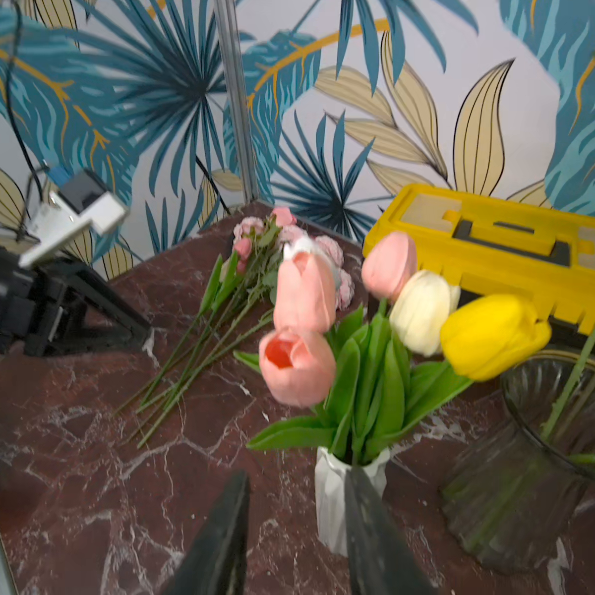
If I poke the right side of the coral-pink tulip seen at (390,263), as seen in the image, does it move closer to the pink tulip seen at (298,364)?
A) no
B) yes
B
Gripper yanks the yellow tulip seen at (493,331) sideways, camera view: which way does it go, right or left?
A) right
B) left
B
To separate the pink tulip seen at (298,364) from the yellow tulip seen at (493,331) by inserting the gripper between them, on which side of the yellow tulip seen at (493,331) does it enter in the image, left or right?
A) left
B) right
A
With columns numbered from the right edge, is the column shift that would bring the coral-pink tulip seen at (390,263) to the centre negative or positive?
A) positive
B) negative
A
